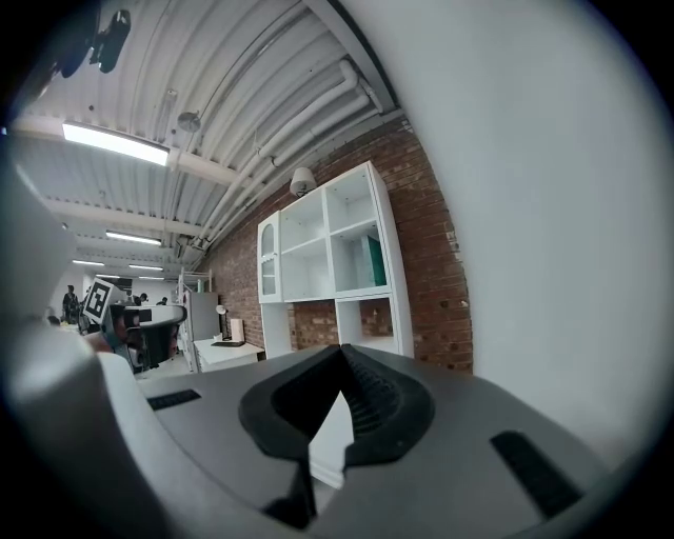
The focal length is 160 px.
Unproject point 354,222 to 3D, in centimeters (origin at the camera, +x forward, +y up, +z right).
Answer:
(100.3, 29.8, 10.0)

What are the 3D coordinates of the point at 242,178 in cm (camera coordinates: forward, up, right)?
(139.7, 95.1, -101.2)

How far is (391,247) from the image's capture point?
66.0 centimetres

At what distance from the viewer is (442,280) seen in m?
0.757

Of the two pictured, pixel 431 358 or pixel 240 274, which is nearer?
pixel 431 358

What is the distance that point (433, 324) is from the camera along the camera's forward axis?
75.9 cm

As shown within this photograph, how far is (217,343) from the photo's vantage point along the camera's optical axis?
172.8cm

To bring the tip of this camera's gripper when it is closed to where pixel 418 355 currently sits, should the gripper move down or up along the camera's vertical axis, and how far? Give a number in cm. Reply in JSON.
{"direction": "down", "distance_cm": 43.5}

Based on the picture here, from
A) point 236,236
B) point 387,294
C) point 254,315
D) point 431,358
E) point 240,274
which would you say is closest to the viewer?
point 387,294

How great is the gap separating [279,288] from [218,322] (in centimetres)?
251.8

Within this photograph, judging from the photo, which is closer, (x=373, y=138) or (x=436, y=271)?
(x=436, y=271)

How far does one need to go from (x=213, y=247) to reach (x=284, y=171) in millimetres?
3063

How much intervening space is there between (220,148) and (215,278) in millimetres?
2531

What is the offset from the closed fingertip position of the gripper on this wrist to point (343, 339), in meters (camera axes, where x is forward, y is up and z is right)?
(0.628, -0.292, 0.031)

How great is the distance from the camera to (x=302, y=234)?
4.068ft

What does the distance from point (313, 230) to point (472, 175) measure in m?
1.032

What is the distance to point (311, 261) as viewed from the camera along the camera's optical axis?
119.5 cm

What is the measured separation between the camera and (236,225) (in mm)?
2411

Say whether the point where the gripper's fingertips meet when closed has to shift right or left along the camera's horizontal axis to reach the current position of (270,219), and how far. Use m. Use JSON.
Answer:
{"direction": "left", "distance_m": 0.518}

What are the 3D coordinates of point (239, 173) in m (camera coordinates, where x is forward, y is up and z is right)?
(1.753, 1.289, -1.338)

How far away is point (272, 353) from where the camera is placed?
112.0 cm

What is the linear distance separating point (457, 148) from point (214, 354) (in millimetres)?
2374

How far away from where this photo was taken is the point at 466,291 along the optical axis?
0.685 meters

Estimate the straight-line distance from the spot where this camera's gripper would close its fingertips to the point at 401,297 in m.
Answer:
0.636

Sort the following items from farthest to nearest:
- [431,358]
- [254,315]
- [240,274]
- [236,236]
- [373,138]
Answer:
[236,236], [240,274], [254,315], [373,138], [431,358]

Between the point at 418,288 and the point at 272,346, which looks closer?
the point at 418,288

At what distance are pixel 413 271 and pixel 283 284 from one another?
0.799m
